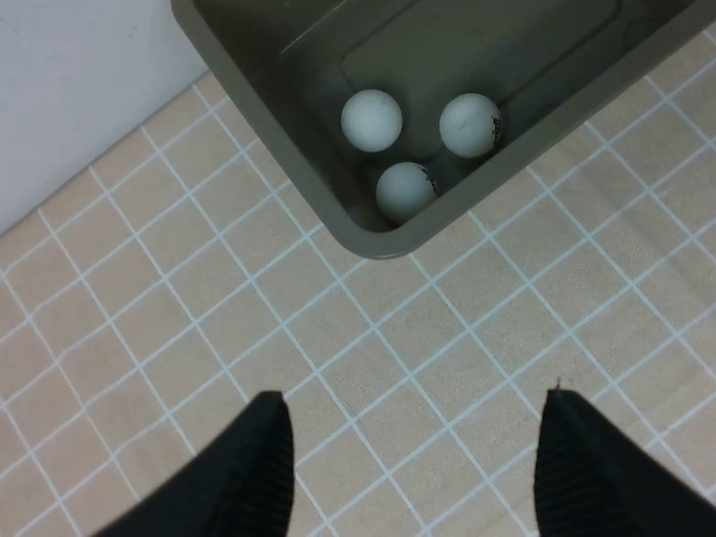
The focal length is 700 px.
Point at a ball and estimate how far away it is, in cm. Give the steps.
Position in the image: (373, 114)
Edges: (371, 90), (371, 152)
Span in pixels = 152 - 90 = 62 px
Real span: about 3.9 cm
Depth = focal length * real span / span in pixels = 700 * 3.9 / 62 = 44.0 cm
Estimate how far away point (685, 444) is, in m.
0.413
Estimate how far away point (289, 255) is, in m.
0.475
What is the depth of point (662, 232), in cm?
43.7
